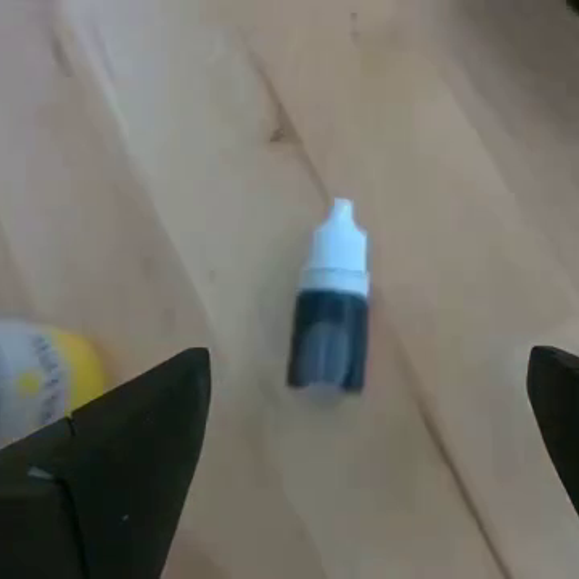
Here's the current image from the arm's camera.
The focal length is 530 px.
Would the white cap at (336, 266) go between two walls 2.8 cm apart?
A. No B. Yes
B

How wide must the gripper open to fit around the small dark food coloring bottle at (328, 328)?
1.6 cm.

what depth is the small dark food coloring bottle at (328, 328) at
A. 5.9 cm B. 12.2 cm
B

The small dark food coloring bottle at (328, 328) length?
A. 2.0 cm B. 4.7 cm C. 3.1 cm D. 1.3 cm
B

